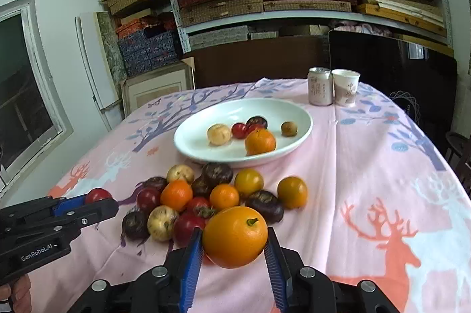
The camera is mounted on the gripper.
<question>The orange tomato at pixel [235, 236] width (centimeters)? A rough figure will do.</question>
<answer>Best guess: 4 cm.</answer>
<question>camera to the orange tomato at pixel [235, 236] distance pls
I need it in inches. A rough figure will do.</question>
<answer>It's about 4 in away.</answer>
